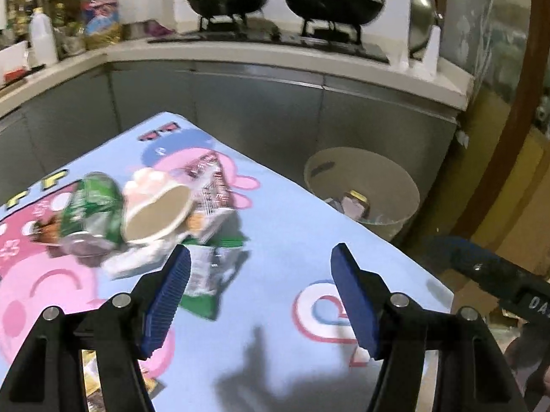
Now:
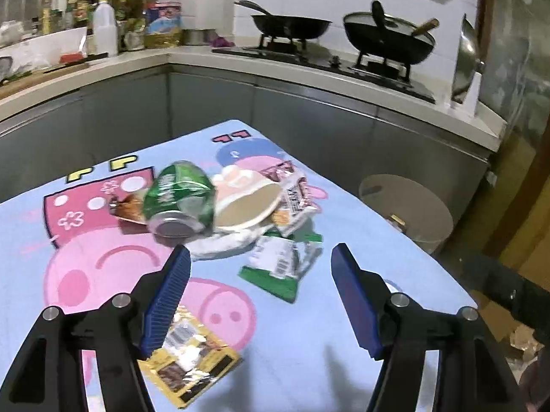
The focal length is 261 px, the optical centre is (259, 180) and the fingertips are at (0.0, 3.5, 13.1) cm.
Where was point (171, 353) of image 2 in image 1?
[96, 380]
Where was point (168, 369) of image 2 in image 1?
[94, 396]
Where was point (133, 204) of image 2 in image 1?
[55, 226]
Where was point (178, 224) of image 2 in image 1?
[87, 245]
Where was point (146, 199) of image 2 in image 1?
[63, 220]
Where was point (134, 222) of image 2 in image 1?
[54, 245]
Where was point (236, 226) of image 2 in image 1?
[147, 237]
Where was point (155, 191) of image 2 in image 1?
[69, 210]
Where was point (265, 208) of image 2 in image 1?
[177, 213]
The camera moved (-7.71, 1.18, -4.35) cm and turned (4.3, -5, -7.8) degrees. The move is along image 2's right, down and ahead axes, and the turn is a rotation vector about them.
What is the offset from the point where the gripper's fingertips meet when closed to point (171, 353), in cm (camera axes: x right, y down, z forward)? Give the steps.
In image 1: (96, 380)
Lens distortion: too large to triangulate
Depth by eye ≈ 19.3 cm
Right of the camera ≈ -8.2 cm
Down from the camera ≈ 16.0 cm
Offset = (right, down, depth) - fingertips = (-8.2, 16.0, 19.3) - (0.0, 3.5, 13.1) = (-8.2, 12.5, 6.2) cm
Between the fingers? no
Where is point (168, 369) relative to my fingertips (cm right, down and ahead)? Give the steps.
In image 1: (94, 396)
Lens distortion: too large to triangulate
Depth by eye ≈ 17.8 cm
Right of the camera ≈ -8.2 cm
Down from the camera ≈ 16.9 cm
Offset = (right, down, depth) - fingertips = (-8.2, 16.9, 17.8) - (0.0, 3.5, 13.1) = (-8.2, 13.4, 4.7) cm
Between the fingers? no
